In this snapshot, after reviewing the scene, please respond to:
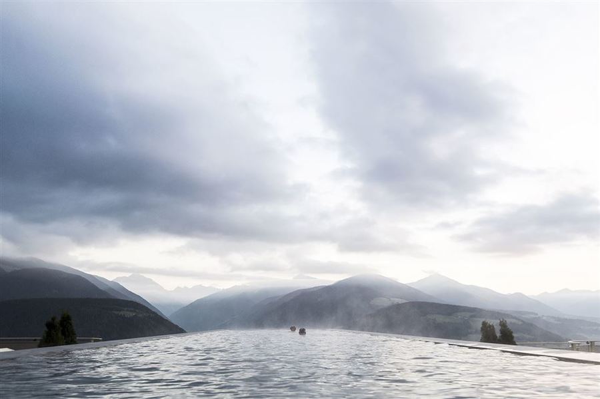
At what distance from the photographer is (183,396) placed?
1180cm

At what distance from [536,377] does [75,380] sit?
13.7 metres

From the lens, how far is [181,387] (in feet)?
44.2

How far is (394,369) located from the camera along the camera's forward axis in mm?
18266

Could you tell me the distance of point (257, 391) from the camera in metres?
12.6

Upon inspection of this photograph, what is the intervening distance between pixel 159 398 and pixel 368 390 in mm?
5137

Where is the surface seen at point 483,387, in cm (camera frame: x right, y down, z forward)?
(475, 486, 1296)

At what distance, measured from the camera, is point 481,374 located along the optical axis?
16.2 metres

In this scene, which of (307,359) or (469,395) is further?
(307,359)

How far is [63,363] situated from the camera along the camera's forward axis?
65.6ft

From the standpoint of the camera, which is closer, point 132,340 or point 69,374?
point 69,374

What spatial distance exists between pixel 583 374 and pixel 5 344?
32491mm

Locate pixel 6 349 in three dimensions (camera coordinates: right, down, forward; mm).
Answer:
(-14557, 7436, 24844)

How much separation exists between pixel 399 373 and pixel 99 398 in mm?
9630

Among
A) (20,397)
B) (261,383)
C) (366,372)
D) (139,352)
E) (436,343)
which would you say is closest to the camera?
(20,397)

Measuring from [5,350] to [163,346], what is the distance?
10.5 m

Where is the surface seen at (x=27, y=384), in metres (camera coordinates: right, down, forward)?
(-7.24, 4.92, 13.30)

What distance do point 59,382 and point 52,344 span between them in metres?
21.8

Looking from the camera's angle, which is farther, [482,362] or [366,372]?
[482,362]

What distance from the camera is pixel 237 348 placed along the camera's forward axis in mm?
32969

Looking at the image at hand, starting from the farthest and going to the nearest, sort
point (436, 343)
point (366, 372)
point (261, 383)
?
point (436, 343) > point (366, 372) > point (261, 383)

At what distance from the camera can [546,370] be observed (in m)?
17.0

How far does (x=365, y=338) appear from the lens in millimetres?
46281
